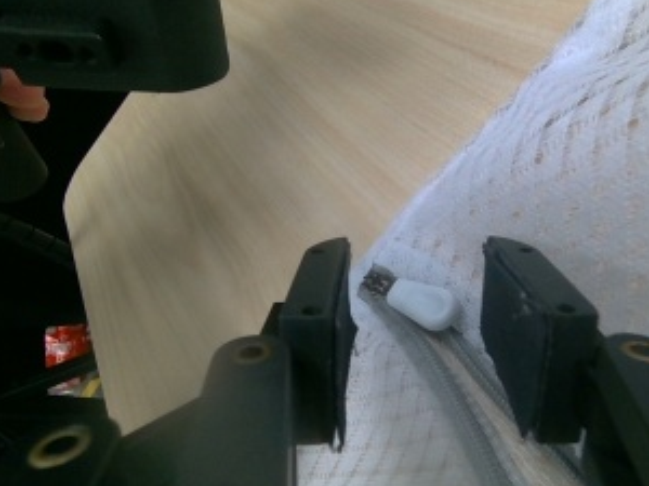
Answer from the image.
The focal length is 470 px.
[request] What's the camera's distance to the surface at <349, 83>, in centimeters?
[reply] 18
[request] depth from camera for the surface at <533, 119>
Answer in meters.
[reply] 0.12
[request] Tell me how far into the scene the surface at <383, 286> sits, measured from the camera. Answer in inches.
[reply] 5
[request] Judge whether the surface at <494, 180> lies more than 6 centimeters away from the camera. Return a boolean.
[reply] true
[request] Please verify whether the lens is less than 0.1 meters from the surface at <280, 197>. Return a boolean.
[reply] false
